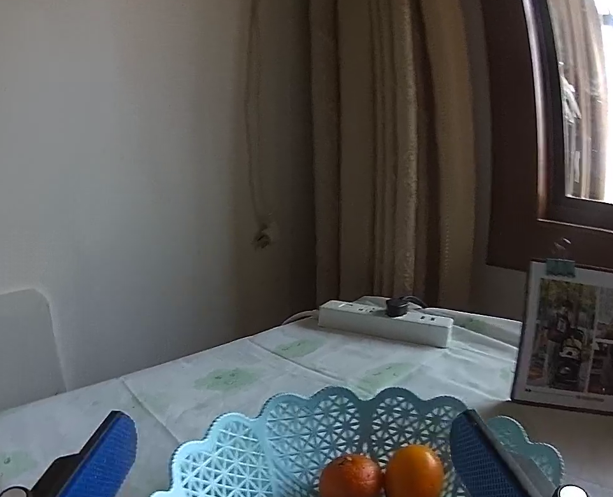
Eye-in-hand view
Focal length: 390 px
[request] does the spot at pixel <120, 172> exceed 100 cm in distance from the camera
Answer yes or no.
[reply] no
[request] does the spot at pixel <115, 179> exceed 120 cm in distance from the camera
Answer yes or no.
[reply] no
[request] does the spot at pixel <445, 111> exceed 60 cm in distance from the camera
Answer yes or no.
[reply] yes
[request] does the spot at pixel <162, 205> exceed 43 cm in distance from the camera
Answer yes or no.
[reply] yes
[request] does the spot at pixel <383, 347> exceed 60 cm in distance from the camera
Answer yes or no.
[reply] no
